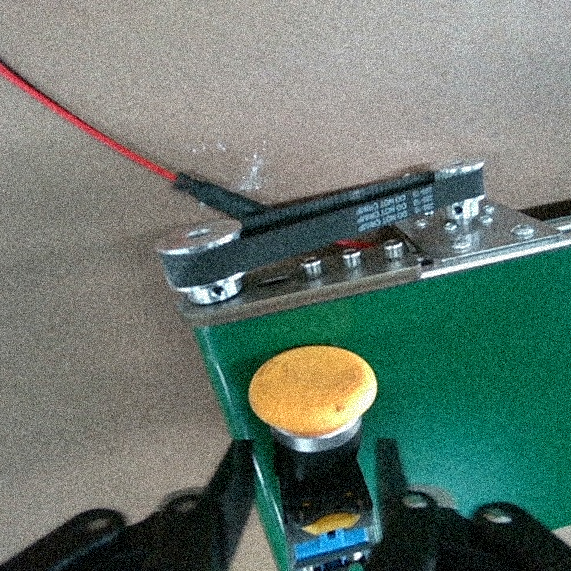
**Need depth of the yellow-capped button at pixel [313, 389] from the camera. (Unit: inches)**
5.7 inches

